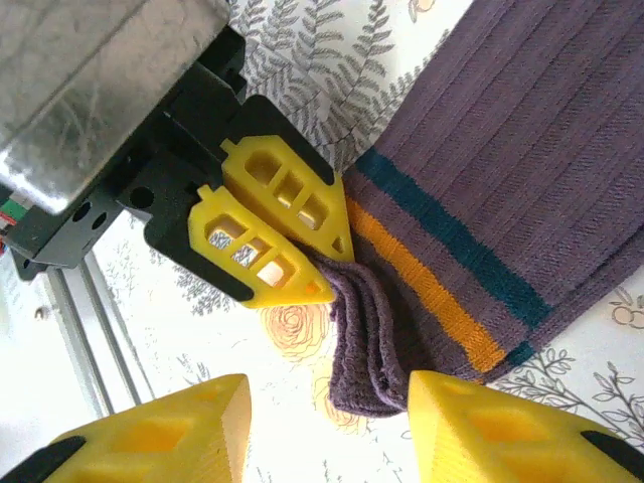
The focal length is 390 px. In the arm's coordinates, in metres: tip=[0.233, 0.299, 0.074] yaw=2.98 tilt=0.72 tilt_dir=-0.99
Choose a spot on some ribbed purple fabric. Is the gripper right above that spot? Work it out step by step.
Ribbed purple fabric: pixel (501, 176)
Spot straight below the gripper: (387, 359)
Gap right in the image ≈ 0.034 m
Gap up in the image ≈ 0.059 m
Image right, in the arm's axes = (cos(yaw), sin(yaw)) = (cos(2.98), sin(2.98)) = (-0.987, 0.161)
Image up, in the arm's axes = (-sin(yaw), cos(yaw)) = (-0.161, -0.987)
Move = gap right × image right + gap up × image up = 0.034 × (-0.987, 0.161) + 0.059 × (-0.161, -0.987) = (-0.043, -0.053) m
New position = tip + move = (0.233, 0.299) + (-0.043, -0.053) = (0.190, 0.246) m
Distance to move = √((-0.043)² + (-0.053)²) = 0.068 m
Lined up (within 0.02 m)? 0.068 ≥ 0.02, so no
